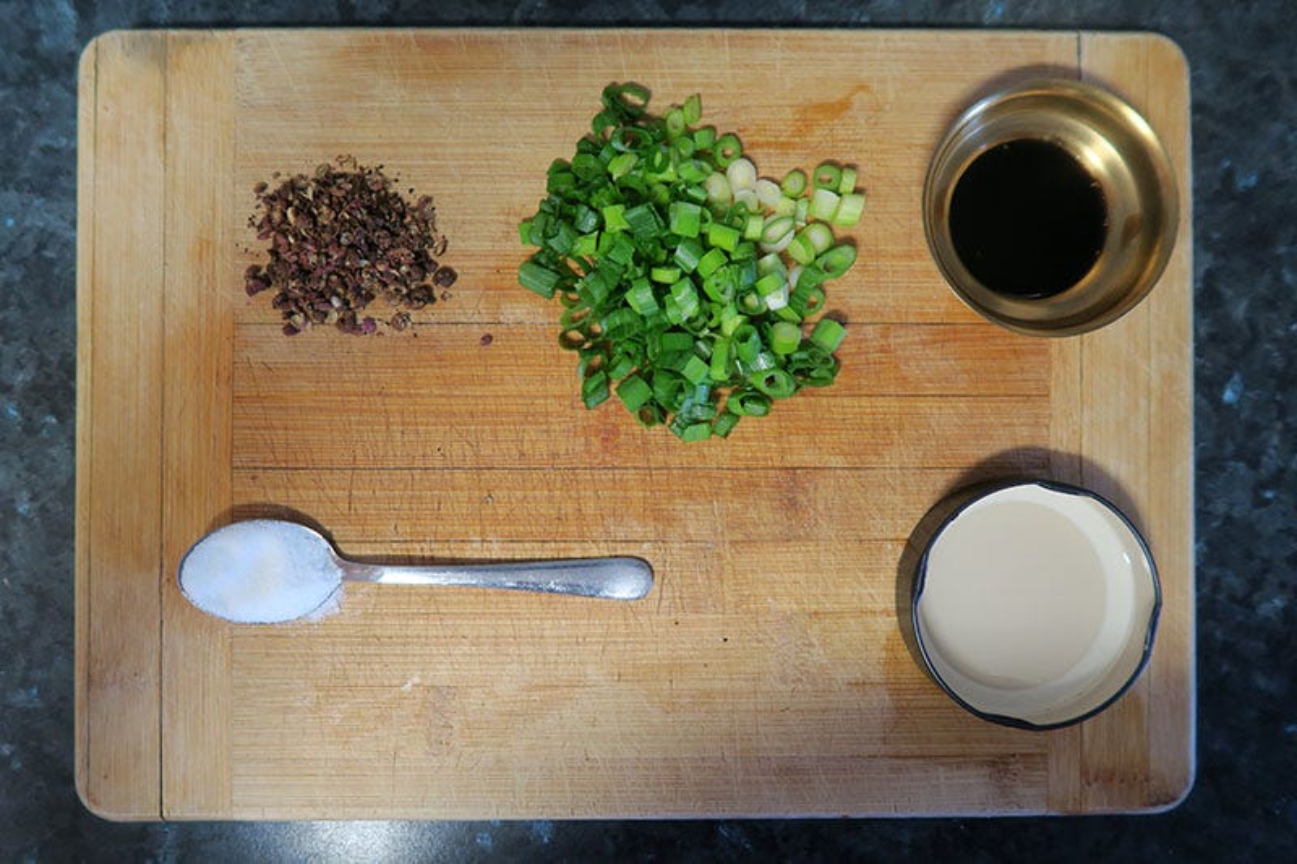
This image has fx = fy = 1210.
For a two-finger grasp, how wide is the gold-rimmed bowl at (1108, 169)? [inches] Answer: 2.8 in
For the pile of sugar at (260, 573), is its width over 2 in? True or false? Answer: False
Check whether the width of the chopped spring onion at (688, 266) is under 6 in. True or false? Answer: True
